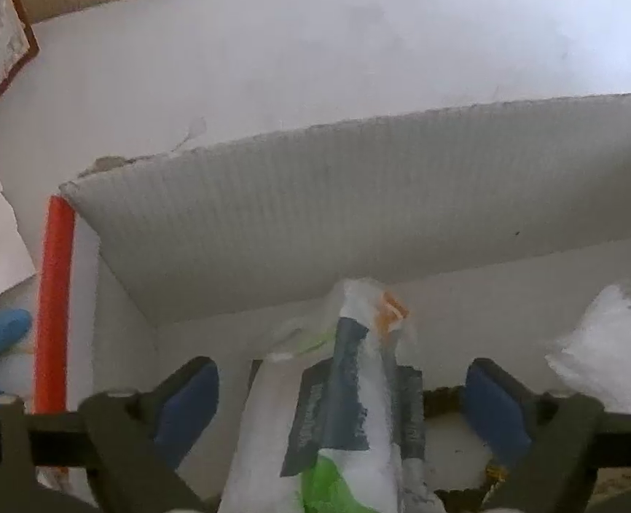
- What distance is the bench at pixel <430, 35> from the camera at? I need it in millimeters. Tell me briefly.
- Somewhere near 358mm.
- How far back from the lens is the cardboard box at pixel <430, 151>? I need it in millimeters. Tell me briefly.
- Around 188mm.
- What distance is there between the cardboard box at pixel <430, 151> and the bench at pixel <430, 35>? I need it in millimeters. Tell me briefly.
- Straight line: 213mm.
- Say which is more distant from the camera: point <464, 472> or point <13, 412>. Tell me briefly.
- point <464, 472>
